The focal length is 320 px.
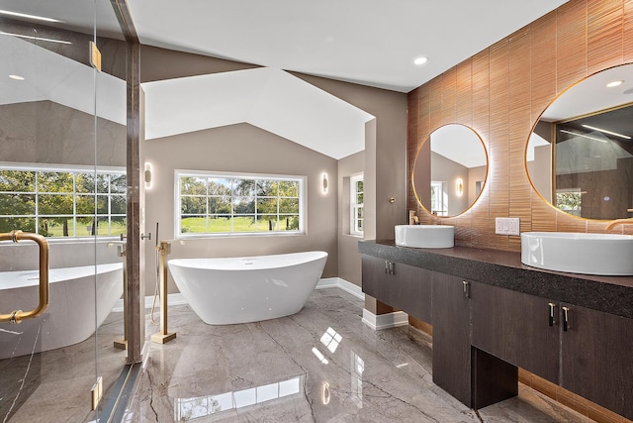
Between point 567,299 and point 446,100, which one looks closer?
point 567,299

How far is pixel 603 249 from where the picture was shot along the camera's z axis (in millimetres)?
1401

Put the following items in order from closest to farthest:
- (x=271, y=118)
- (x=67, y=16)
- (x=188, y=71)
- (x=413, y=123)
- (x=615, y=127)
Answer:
(x=67, y=16) → (x=615, y=127) → (x=188, y=71) → (x=413, y=123) → (x=271, y=118)

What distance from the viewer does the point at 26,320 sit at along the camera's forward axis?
39.4 inches

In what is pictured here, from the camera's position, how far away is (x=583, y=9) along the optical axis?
1889 millimetres

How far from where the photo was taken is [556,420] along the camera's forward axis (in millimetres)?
1824

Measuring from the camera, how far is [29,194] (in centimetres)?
102

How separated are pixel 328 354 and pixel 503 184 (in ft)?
6.33

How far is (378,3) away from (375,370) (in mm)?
2511

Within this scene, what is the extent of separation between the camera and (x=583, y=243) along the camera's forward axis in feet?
4.75

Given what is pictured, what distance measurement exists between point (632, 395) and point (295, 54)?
2.81 meters

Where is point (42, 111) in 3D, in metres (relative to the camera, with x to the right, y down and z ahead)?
(-0.95, -0.35, 1.10)

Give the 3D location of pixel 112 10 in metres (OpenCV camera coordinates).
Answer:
(-1.23, -1.21, 1.92)

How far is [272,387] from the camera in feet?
7.07

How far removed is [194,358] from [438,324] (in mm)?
1926

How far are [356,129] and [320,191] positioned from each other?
1.42m

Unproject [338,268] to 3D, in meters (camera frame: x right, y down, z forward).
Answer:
(0.35, 0.91, 5.04)

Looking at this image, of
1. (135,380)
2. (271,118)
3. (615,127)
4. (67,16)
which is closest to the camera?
(67,16)

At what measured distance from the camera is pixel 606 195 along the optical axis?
181cm

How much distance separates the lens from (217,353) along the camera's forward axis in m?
2.68

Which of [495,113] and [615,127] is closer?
[615,127]

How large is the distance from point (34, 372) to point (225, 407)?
1.16m
